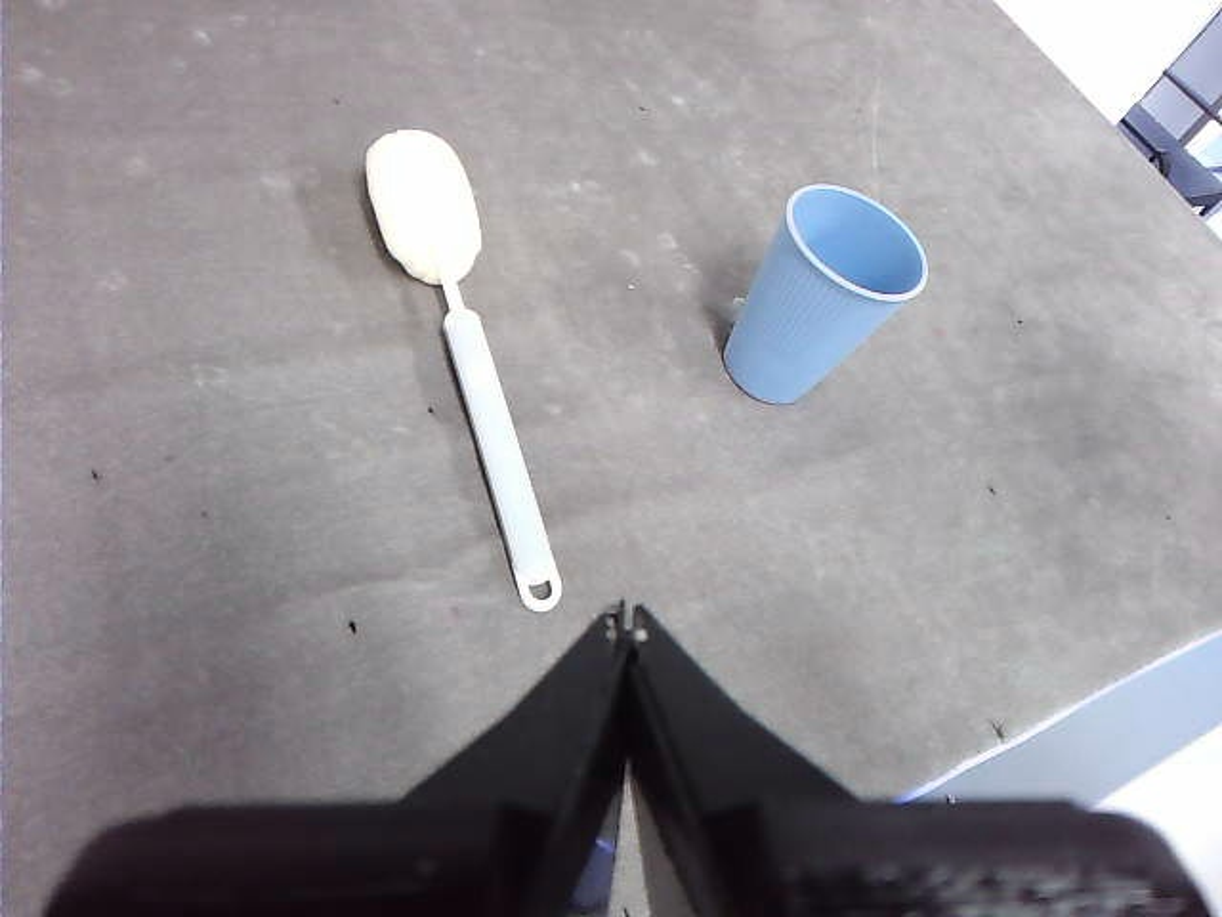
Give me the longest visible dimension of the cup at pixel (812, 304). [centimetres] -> 11.7 cm.
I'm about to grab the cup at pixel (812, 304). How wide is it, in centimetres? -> 6.6 cm.
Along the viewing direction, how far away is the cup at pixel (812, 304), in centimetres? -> 42.2 cm.
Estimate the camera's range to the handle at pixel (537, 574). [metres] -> 0.395 m.
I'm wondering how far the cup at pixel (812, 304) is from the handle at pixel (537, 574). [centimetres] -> 18.5 cm.
